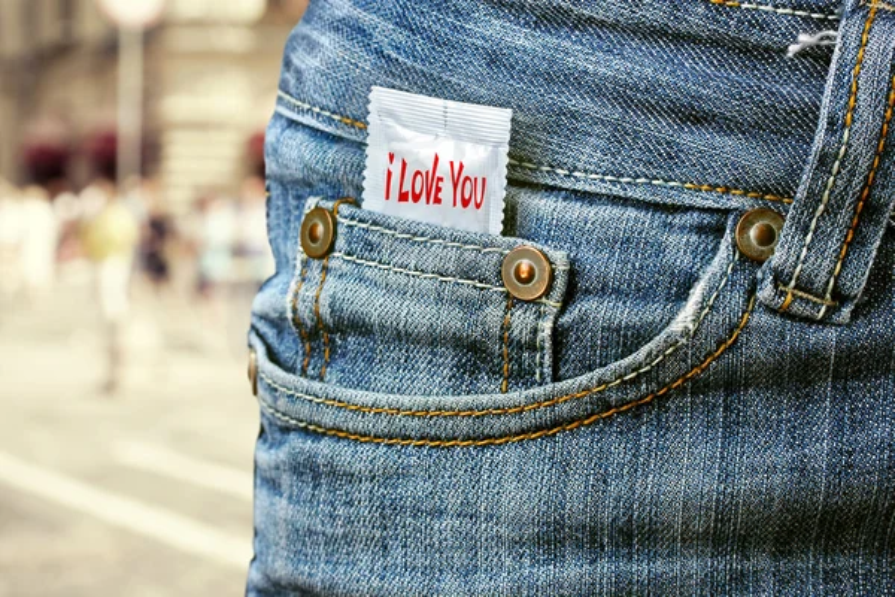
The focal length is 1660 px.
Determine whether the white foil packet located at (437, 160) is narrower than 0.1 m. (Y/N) Y
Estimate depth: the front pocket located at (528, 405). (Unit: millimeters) Roughly 540 mm
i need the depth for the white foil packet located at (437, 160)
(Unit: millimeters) Roughly 575 mm
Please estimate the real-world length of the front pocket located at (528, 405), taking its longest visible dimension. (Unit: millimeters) Roughly 155 mm
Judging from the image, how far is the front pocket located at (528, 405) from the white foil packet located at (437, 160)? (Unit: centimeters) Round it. Roughly 9 cm
